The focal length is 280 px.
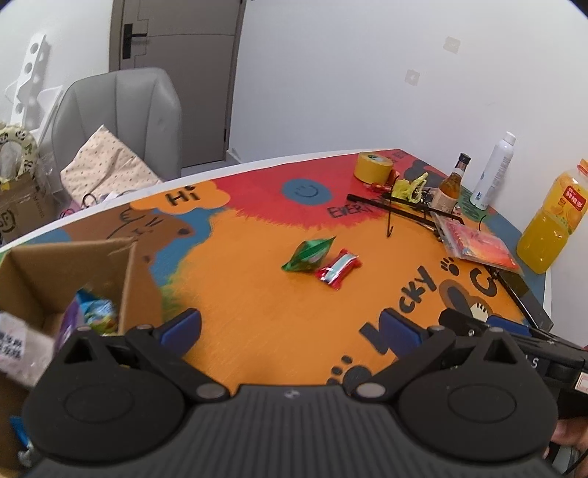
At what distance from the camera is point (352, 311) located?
1.018ft

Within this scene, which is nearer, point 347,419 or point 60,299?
point 347,419

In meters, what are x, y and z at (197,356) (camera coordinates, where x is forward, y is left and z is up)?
(0.238, 0.089, -0.106)

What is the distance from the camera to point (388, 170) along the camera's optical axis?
551 millimetres

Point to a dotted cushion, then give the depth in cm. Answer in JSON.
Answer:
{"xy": [107, 169], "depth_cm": 71.7}

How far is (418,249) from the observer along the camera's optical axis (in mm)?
424

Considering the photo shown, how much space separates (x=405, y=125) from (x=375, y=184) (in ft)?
1.585

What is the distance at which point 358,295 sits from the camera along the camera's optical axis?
331mm

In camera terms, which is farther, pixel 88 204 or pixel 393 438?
pixel 88 204

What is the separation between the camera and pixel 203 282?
0.306m

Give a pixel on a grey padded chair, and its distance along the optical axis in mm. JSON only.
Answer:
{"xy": [121, 107], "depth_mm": 719}

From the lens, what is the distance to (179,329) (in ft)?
0.358

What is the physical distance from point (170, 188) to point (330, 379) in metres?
0.391

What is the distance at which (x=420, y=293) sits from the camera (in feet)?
1.148

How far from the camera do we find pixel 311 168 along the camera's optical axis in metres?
0.576

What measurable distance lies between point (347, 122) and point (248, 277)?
0.963 metres

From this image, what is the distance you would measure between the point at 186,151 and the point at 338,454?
2.096 meters

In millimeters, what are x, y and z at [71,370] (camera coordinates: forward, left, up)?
(53, 63, -36)

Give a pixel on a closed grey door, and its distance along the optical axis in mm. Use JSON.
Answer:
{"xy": [176, 33], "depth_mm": 1208}

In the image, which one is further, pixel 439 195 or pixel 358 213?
pixel 439 195
